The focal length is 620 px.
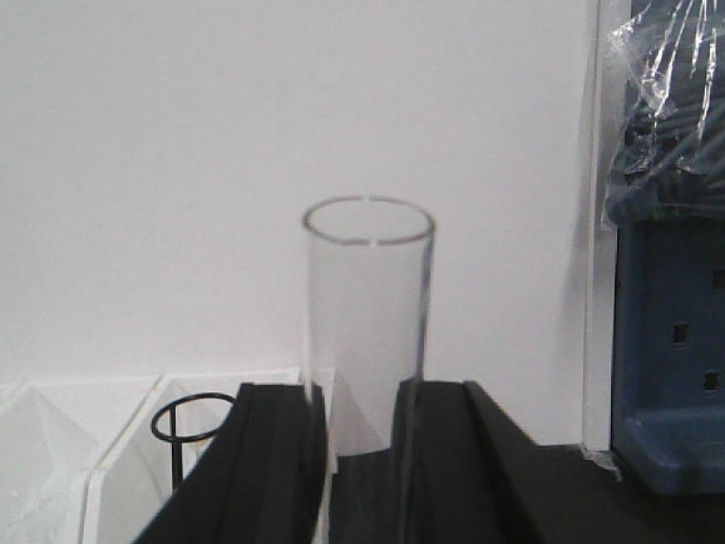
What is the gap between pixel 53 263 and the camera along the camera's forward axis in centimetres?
66.6

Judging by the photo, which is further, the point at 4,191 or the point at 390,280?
the point at 4,191

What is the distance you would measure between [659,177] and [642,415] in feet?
0.872

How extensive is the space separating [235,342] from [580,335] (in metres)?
0.375

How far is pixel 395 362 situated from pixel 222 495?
3.5cm

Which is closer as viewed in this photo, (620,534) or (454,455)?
(620,534)

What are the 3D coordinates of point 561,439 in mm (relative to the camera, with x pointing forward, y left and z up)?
(711, -224, -189)

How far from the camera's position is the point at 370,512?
0.104m

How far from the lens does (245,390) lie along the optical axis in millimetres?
112

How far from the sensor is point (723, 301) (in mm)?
628

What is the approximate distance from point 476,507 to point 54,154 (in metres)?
0.655

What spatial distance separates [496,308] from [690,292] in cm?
18.8

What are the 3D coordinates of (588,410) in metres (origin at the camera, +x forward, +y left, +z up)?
(0.692, -0.248, -0.152)

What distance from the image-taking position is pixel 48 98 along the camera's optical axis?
2.015 feet

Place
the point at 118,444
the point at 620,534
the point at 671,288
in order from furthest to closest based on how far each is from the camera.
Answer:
1. the point at 671,288
2. the point at 118,444
3. the point at 620,534

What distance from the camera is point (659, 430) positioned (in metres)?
0.638

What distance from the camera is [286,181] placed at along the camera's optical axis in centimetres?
63.5

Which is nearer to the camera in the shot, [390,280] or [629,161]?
[390,280]

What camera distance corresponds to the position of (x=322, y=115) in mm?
615

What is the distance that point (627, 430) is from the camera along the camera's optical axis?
65.1 centimetres

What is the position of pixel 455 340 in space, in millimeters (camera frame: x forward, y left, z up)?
(683, -102, -75)

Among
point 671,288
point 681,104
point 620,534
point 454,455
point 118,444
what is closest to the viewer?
point 620,534

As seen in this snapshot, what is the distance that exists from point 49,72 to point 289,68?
0.768ft
